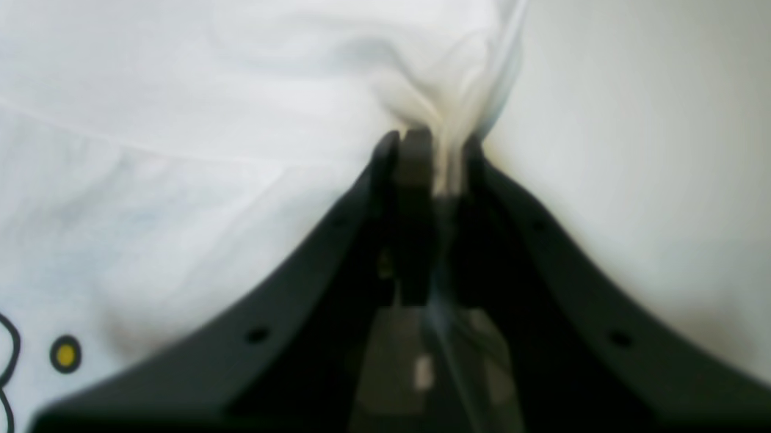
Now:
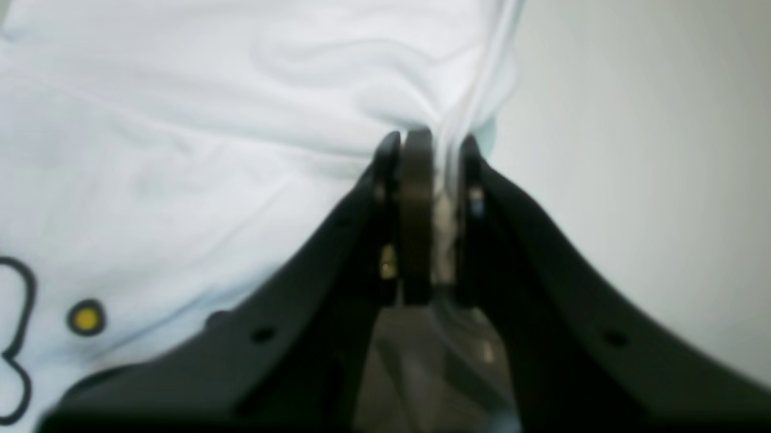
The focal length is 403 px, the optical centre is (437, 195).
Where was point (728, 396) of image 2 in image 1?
on the gripper
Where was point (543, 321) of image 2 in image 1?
on the gripper
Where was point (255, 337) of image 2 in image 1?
on the gripper
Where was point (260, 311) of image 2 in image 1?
on the gripper
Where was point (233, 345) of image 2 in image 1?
on the gripper
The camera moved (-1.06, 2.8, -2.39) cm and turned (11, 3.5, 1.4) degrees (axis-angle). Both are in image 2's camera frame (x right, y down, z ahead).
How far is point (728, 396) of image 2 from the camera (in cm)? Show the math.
Match in image 1: it moves with the camera, so can't triangulate
Depth by eye ≈ 4.8 cm
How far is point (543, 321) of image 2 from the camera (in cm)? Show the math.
Match in image 1: it moves with the camera, so can't triangulate
Depth by eye ≈ 6.8 cm
